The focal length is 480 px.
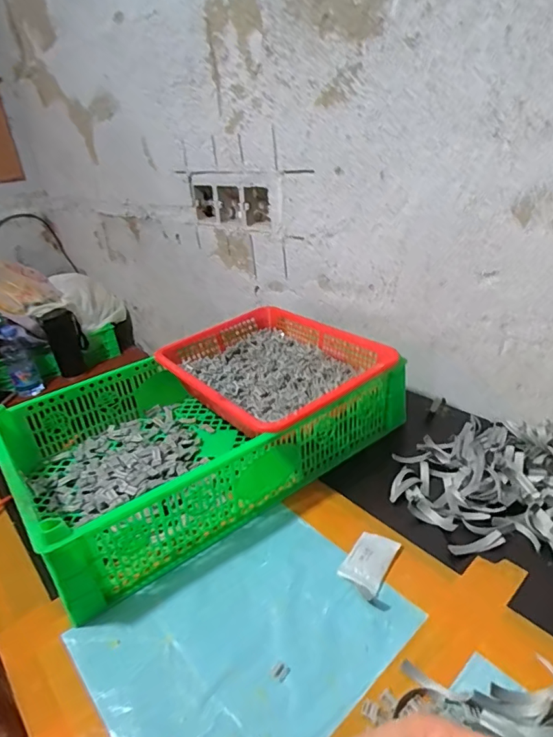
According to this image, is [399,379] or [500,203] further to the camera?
[399,379]

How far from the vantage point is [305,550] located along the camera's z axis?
0.485 meters

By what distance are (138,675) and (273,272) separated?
0.676 metres

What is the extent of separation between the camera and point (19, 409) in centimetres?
60.4

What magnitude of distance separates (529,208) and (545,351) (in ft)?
0.551

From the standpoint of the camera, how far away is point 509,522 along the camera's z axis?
0.485m

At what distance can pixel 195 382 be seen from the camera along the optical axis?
609 mm

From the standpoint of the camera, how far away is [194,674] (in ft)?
1.256

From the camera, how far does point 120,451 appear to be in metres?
0.626

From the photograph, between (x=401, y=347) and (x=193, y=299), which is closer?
(x=401, y=347)

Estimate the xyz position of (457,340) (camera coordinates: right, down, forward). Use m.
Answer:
(0.251, -0.039, 0.659)

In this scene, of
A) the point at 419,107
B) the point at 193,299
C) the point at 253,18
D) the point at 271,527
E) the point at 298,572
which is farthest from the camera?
the point at 193,299

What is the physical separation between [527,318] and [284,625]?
17.31 inches

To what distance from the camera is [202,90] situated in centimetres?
85.5

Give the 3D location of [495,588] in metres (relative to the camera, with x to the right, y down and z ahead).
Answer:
(0.197, 0.198, 0.428)

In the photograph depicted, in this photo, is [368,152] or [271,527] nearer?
[271,527]

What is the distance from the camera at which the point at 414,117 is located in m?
0.585

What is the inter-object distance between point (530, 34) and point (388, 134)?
184 mm

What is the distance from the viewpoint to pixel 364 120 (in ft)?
2.073

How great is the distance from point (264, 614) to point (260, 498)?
0.448 feet

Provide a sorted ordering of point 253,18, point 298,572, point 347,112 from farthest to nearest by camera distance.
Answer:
point 253,18 → point 347,112 → point 298,572

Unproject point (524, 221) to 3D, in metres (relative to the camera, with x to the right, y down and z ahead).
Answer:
(0.279, -0.165, 0.535)

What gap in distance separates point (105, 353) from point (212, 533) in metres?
1.077
